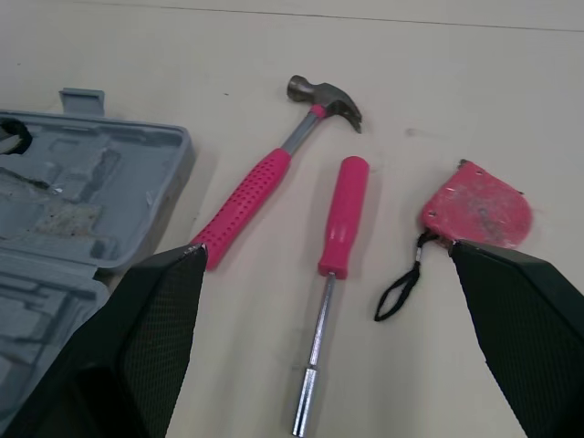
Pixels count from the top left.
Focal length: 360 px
From the viewpoint of this photo, the point at x=272, y=131 is 295 millimetres away.
The point at x=476, y=155 has a depth from the camera of 265 millimetres.
Checking the point at x=335, y=195 against the point at x=225, y=71, the one with less depth is the point at x=335, y=195.
Along the camera's viewing axis, the point at x=15, y=255 is 240 millimetres out.
Of the point at x=284, y=397 and the point at x=279, y=205, the camera is closer to the point at x=284, y=397.
The real-world distance between the point at x=284, y=397 and the point at x=476, y=155 is approximately 214 millimetres.
Between the point at x=15, y=255 and the point at x=279, y=205, the distance is 183 millimetres.
